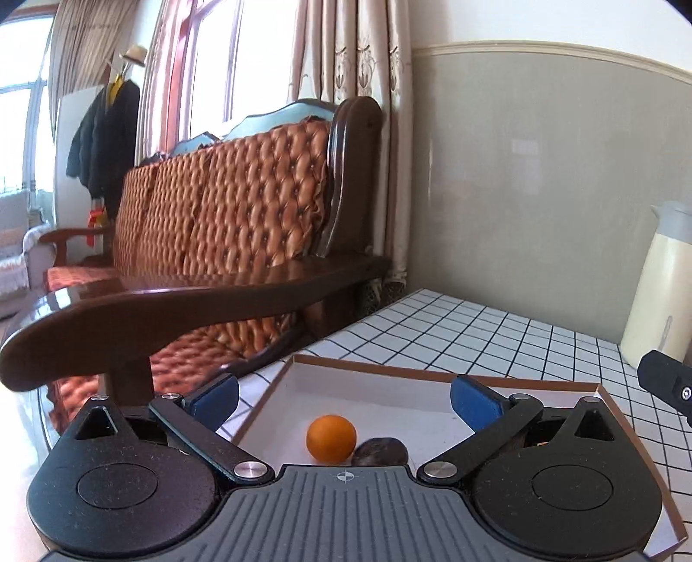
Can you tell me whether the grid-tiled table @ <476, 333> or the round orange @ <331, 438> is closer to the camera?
The round orange.
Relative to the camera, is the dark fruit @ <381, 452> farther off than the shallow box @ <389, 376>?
Nope.
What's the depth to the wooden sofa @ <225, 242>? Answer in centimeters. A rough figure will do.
Approx. 73 cm.
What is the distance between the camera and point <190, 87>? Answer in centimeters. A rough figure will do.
Approx. 136 cm.
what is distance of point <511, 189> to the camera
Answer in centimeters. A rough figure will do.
Approx. 54 cm.
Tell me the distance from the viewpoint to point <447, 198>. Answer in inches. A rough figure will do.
Approx. 25 in.
